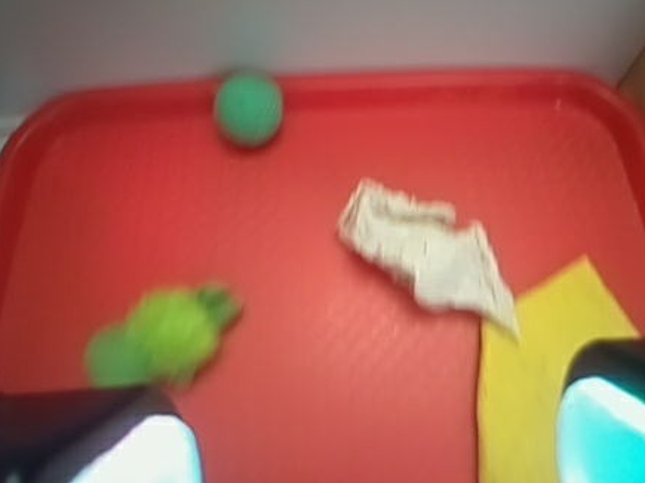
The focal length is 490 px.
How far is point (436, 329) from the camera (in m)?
0.296
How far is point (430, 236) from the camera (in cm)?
30.3
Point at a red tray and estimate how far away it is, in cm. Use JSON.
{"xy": [329, 415], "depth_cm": 27.5}
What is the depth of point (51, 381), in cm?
27.6
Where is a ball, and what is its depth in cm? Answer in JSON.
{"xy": [248, 108], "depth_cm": 32.5}
